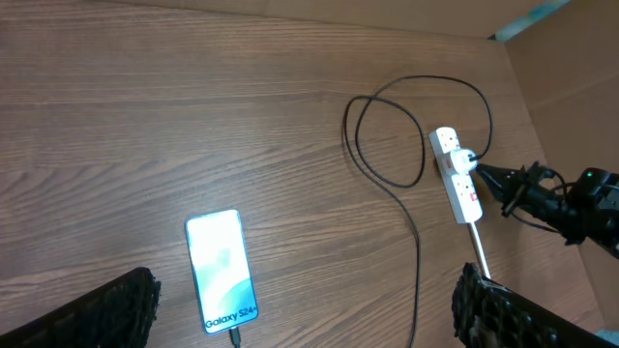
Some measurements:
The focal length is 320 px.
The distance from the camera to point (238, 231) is 46.3 cm.
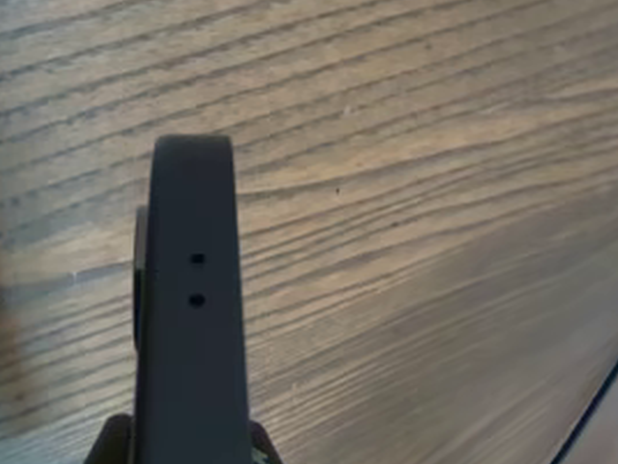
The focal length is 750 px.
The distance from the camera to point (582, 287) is 36.8 cm.
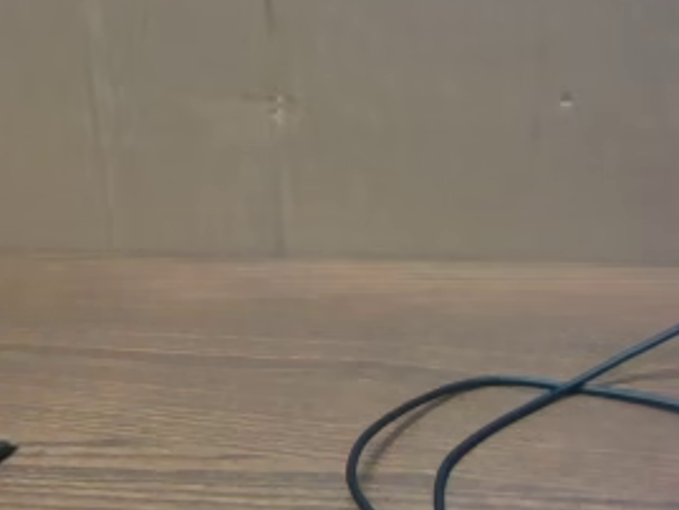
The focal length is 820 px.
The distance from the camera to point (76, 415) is 45.5 cm.
